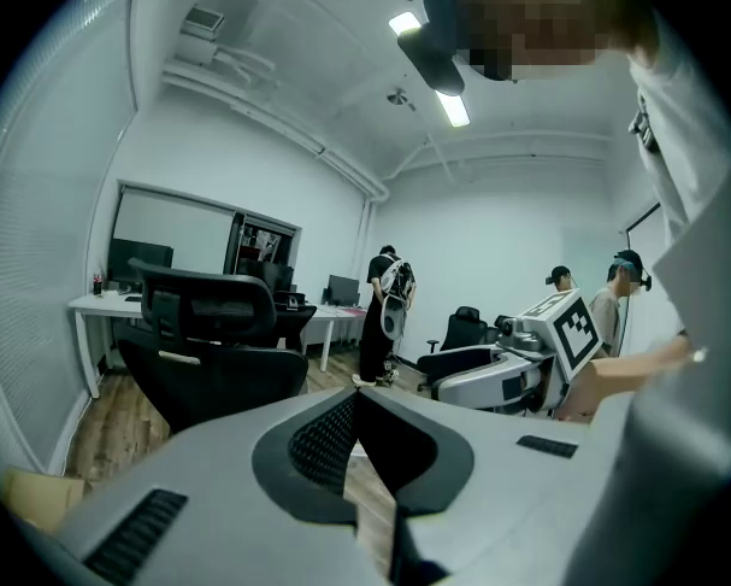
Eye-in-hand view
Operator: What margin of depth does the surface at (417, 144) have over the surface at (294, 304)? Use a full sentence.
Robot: Compared with the surface at (294, 304), the surface at (417, 144) is farther from the lens by 0.97 m.
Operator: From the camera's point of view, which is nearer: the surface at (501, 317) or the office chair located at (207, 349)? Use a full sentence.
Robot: Weighing the surface at (501, 317) against the office chair located at (207, 349) for camera distance, the nearer is the office chair located at (207, 349).
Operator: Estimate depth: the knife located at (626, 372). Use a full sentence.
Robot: This image doesn't seem to have a knife in it.
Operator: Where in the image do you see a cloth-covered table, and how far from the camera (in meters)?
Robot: I don't see a cloth-covered table.
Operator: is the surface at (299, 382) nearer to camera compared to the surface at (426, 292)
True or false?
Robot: True
